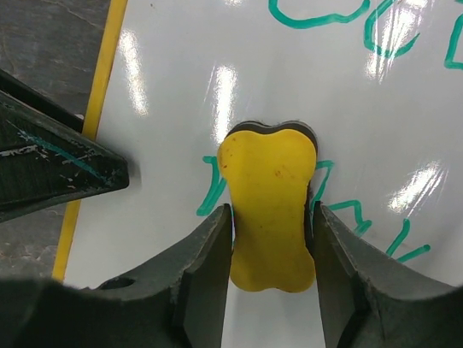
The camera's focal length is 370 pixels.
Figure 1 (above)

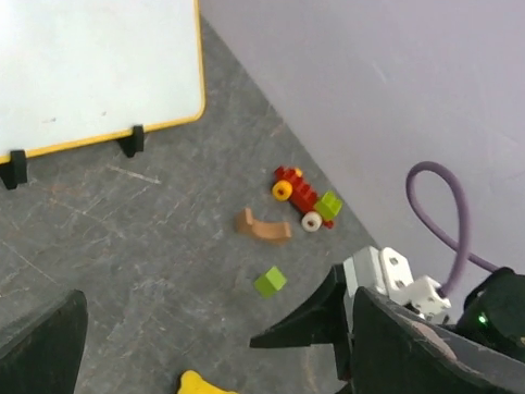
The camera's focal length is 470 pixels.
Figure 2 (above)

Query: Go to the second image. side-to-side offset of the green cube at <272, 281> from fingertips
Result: Right 62 millimetres.
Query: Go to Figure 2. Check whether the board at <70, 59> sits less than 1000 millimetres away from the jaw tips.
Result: Yes.
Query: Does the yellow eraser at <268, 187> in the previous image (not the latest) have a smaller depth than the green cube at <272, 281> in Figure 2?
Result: Yes.
